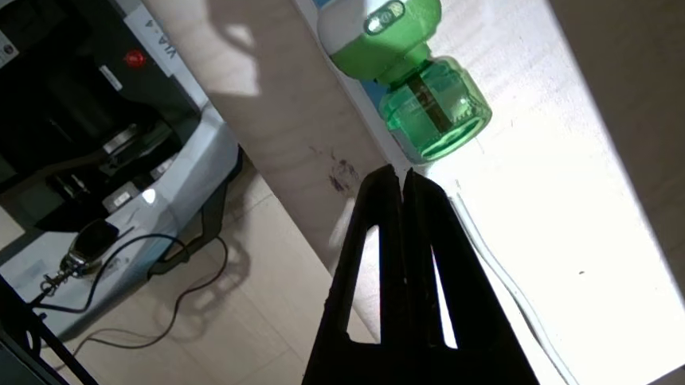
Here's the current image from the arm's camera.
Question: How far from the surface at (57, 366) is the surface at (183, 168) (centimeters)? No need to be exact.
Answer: 54 cm

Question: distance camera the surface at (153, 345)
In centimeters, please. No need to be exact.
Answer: 131 cm

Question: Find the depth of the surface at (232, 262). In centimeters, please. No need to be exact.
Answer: 124 cm

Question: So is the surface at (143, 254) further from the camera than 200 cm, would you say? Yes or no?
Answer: No

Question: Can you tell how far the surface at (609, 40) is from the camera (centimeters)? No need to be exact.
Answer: 32 cm

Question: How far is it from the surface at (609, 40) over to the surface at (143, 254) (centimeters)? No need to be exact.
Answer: 84 cm

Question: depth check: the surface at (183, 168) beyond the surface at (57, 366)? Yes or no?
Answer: No

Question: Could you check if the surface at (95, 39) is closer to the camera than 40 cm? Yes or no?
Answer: No

